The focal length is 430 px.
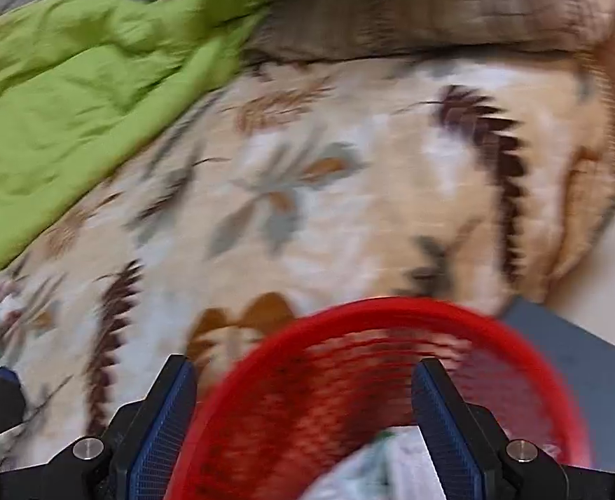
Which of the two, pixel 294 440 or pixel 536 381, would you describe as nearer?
pixel 536 381

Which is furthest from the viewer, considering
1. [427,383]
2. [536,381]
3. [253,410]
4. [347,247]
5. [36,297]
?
[36,297]

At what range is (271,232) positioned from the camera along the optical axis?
0.343 metres

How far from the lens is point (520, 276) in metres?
0.349

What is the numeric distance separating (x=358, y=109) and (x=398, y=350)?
0.264m

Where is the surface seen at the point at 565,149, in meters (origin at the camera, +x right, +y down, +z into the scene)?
(0.234, -0.091, 0.332)

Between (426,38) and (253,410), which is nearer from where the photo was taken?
(253,410)

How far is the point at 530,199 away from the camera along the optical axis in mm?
322

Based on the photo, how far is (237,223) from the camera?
1.216 ft

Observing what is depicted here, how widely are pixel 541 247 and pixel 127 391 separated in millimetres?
368

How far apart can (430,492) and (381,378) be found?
0.083 metres

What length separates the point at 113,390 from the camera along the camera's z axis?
0.293m

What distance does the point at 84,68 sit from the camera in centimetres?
72.5

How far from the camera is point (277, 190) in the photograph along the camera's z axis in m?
0.382

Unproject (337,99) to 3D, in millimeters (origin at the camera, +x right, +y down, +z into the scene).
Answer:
(34, -168, 462)

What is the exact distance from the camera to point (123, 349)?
320 millimetres

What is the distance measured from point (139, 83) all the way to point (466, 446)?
78.9 cm

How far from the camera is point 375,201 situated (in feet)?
1.042

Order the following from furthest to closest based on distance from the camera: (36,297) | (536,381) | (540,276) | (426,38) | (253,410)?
1. (36,297)
2. (426,38)
3. (540,276)
4. (253,410)
5. (536,381)

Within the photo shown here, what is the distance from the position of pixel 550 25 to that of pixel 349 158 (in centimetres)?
23.0

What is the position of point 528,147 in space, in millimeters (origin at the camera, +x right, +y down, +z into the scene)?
(180, -83, 312)

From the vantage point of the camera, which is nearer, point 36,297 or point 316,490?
point 316,490

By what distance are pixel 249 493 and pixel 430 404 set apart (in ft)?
0.626
